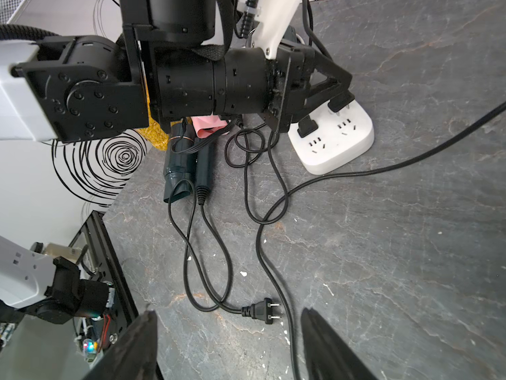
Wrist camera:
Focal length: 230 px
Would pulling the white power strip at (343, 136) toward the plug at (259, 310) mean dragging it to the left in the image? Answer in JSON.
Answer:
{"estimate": "yes"}
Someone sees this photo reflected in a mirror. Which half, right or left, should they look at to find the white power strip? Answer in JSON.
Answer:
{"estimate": "left"}
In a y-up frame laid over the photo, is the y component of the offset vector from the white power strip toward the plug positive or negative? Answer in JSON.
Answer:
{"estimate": "negative"}
